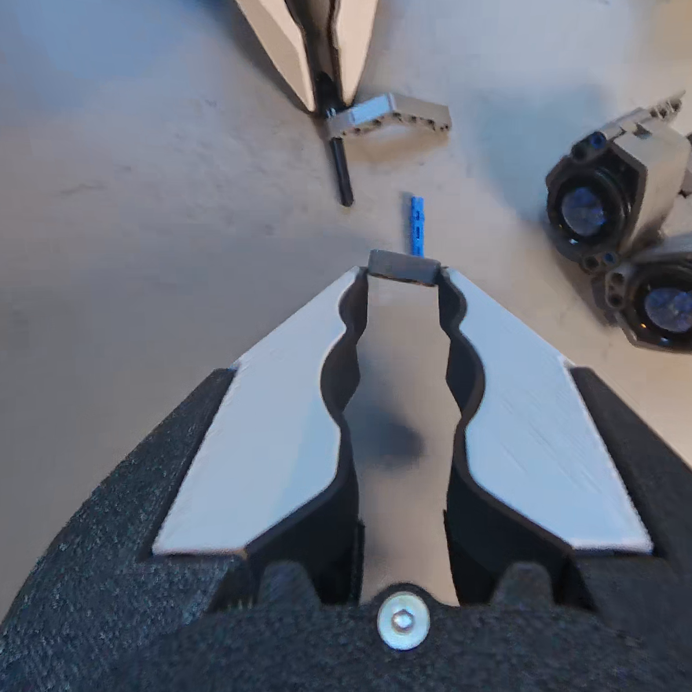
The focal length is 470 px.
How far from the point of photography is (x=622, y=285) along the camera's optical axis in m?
0.149

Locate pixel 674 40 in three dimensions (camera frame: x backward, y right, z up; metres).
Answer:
(-0.190, 0.155, 0.144)

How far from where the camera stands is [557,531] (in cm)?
6.3

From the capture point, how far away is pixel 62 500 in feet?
0.529

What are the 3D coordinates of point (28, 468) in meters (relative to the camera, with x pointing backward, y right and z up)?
(-0.163, -0.096, -0.036)

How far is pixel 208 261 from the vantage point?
0.175 meters

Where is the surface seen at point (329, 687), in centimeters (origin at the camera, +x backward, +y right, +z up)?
(-4.9, -0.1, -3.4)

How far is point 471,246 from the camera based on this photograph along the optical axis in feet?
0.571

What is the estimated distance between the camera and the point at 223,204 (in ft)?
0.587

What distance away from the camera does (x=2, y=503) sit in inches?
6.36

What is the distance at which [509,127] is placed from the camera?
183 millimetres

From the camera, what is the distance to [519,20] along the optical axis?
0.193 metres
